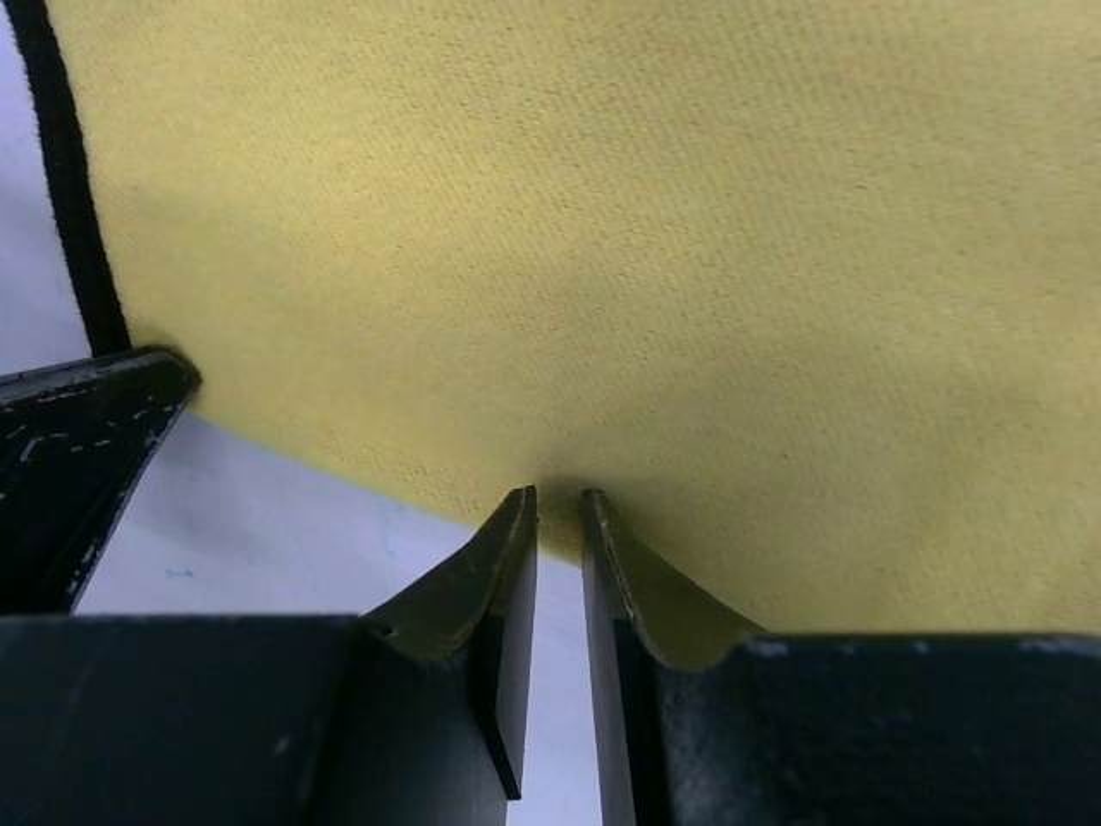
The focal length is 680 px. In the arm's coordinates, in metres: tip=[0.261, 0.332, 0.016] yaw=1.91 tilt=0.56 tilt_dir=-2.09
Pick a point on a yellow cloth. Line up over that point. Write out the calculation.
Yellow cloth: at (744, 265)
Going straight down, the gripper lands at: (568, 490)
Gap right in the picture ~ 0.033 m
Gap up in the picture ~ 0.055 m
Picture right, in the arm's axes = (cos(yaw), sin(yaw)) = (cos(1.91), sin(1.91)) = (-0.333, 0.943)
Picture up, in the arm's axes = (-sin(yaw), cos(yaw)) = (-0.943, -0.333)
Move = gap right * picture right + gap up * picture up = 0.033 * (-0.333, 0.943) + 0.055 * (-0.943, -0.333) = (-0.063, 0.013) m
Goal = tip + move = (0.261, 0.332) + (-0.063, 0.013) = (0.198, 0.345) m
Length of the move = sqrt((-0.063)**2 + 0.013**2) = 0.064 m
Already lined up (within 0.02 m)? 0.064 >= 0.02, so no
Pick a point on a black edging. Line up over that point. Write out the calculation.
Black edging: at (55, 107)
Going straight down, the gripper lands at: (568, 490)
Gap right in the picture ~ -0.124 m
Gap up in the picture ~ 0.079 m
Picture right, in the arm's axes = (cos(yaw), sin(yaw)) = (cos(1.91), sin(1.91)) = (-0.333, 0.943)
Picture up, in the arm's axes = (-sin(yaw), cos(yaw)) = (-0.943, -0.333)
Move = gap right * picture right + gap up * picture up = -0.124 * (-0.333, 0.943) + 0.079 * (-0.943, -0.333) = (-0.033, -0.143) m
Goal = tip + move = (0.261, 0.332) + (-0.033, -0.143) = (0.228, 0.189) m
Length of the move = sqrt((-0.033)**2 + (-0.143)**2) = 0.147 m
Already lined up (within 0.02 m)? 0.147 >= 0.02, so no
